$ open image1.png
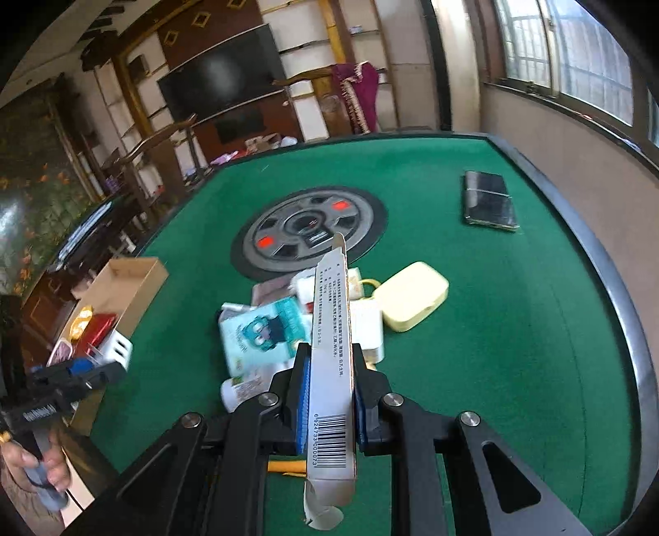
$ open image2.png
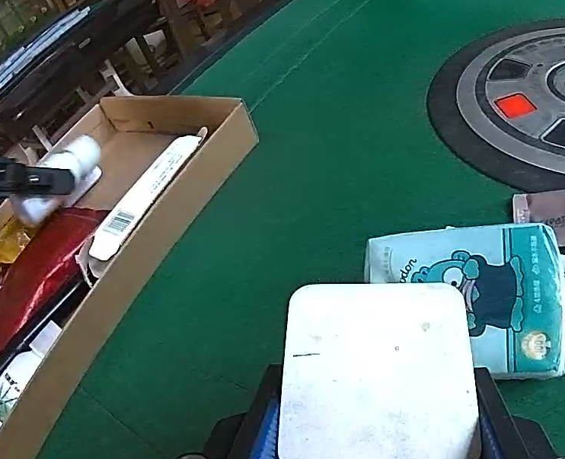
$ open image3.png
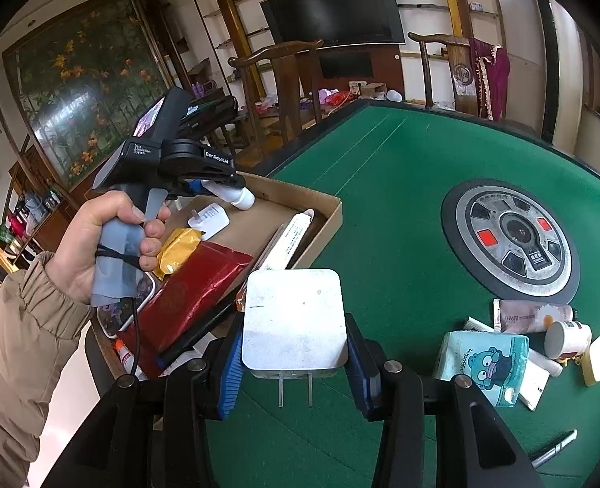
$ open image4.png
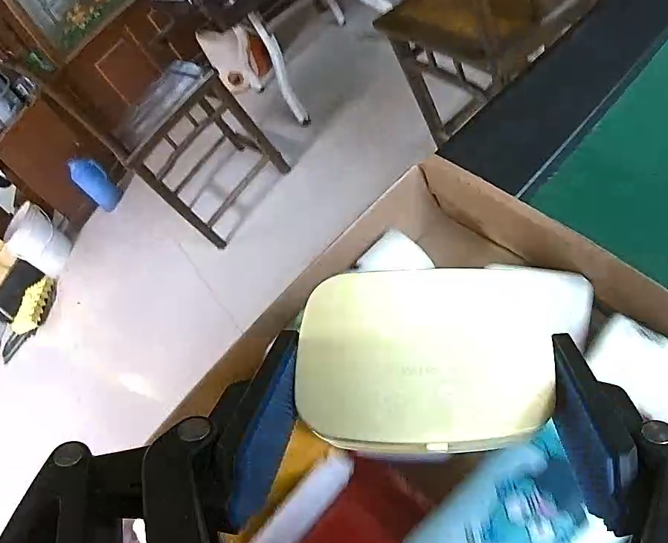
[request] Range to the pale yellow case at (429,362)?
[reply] Approximately 104 mm
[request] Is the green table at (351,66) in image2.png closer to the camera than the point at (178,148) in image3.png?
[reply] No
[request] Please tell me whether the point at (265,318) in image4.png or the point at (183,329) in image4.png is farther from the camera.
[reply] The point at (183,329) in image4.png
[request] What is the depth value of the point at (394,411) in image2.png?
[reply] Approximately 95 mm
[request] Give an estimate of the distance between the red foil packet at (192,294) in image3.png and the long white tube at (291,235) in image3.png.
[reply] Approximately 120 mm
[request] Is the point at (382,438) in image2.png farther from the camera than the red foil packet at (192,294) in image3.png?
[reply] No
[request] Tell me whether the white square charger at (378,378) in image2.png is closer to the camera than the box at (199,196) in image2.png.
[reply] Yes
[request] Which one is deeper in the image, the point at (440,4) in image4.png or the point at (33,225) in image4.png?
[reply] The point at (33,225) in image4.png
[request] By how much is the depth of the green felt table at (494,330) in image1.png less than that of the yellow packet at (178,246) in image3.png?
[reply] 91 mm
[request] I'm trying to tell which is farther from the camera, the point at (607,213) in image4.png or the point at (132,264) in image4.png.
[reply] The point at (132,264) in image4.png
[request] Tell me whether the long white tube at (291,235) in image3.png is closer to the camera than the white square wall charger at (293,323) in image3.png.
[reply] No
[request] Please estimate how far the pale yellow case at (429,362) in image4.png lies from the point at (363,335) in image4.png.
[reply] Approximately 17 mm
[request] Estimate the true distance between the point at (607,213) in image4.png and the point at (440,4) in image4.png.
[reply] Approximately 887 mm
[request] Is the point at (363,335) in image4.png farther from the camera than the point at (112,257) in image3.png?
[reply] No
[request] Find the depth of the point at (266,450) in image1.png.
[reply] Approximately 58 mm
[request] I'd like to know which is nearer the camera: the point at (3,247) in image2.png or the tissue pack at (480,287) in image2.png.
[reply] The tissue pack at (480,287) in image2.png
